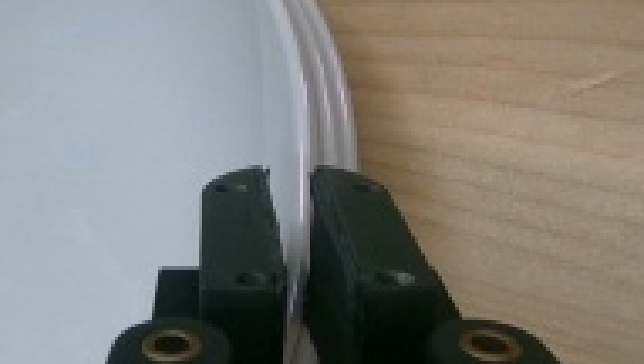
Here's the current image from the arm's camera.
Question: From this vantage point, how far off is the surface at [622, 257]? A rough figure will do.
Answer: It's 12 cm away.

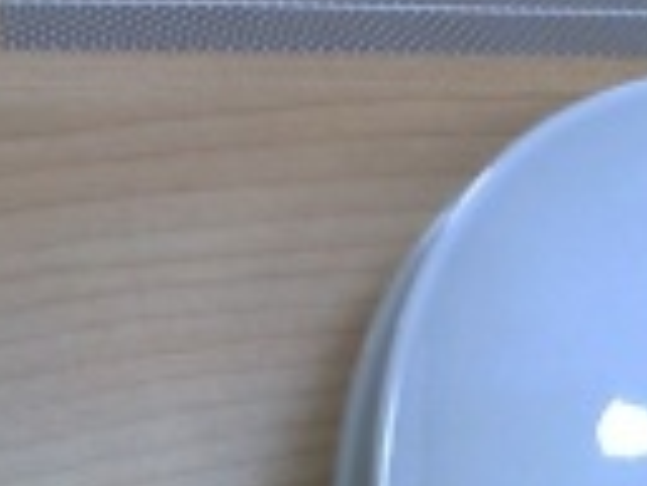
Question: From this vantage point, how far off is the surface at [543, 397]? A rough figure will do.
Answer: It's 19 cm away.

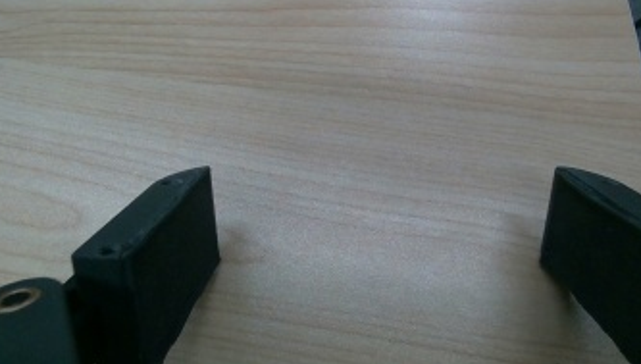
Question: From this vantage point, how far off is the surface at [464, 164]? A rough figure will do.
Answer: It's 11 cm away.

